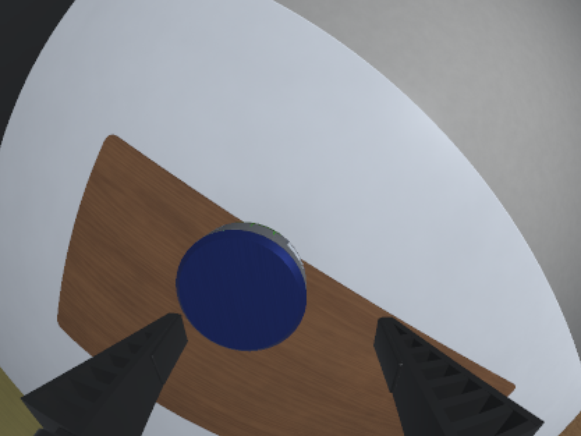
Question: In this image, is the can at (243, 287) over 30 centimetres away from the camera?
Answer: No

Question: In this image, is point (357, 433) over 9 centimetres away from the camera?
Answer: Yes

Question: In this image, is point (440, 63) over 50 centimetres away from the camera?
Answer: Yes

